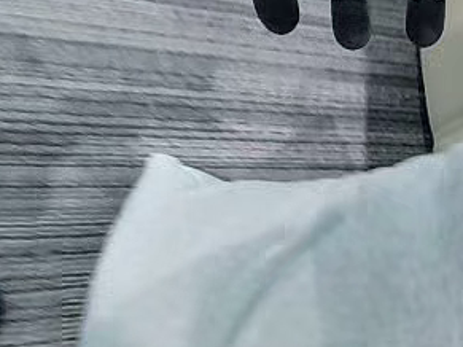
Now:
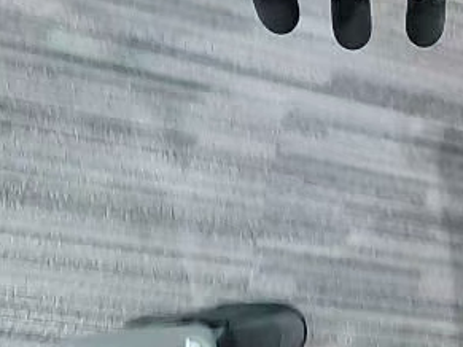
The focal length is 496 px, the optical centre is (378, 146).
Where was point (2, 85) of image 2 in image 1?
out of view
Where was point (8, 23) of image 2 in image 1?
out of view
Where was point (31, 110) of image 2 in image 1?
out of view
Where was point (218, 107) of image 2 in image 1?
out of view
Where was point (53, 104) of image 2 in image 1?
out of view
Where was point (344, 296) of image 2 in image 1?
[75, 240]
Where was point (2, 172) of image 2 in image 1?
out of view
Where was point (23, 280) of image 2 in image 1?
out of view
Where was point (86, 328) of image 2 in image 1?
out of view
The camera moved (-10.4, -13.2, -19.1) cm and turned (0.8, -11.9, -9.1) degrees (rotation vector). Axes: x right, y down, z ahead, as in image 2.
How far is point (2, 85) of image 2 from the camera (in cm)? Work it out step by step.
Match in image 1: out of view, so can't triangulate
Depth by eye ≈ 53.8 cm
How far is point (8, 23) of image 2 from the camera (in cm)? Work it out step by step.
Match in image 1: out of view, so can't triangulate
Depth by eye ≈ 55.3 cm
